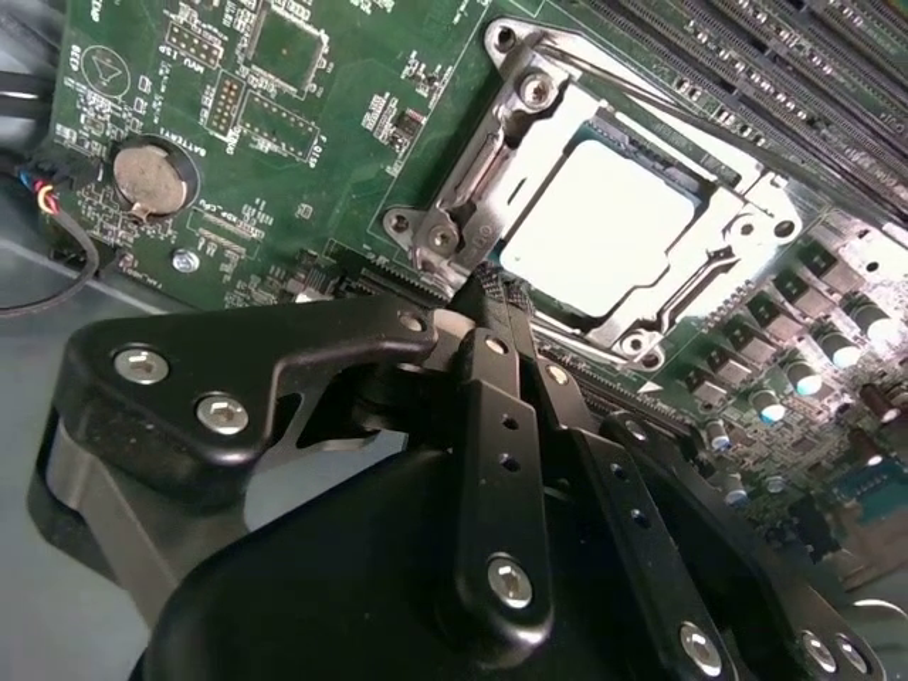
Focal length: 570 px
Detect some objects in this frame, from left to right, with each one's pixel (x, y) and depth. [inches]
1. black cable: [92, 260]; 6.3 in
2. green motherboard: [300, 124]; 5.9 in

